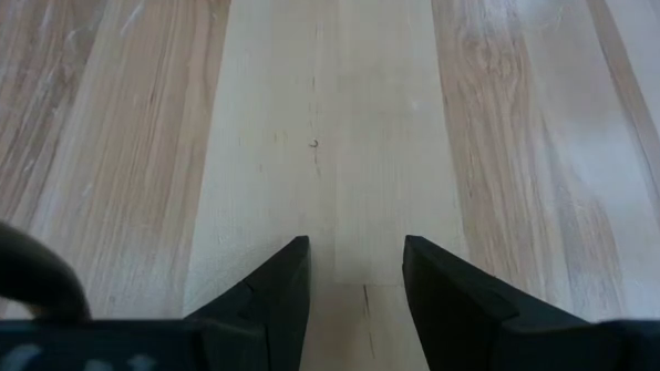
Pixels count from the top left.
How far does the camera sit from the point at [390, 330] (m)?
0.117
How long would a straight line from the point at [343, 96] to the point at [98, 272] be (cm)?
10.5
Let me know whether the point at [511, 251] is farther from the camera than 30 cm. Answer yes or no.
no
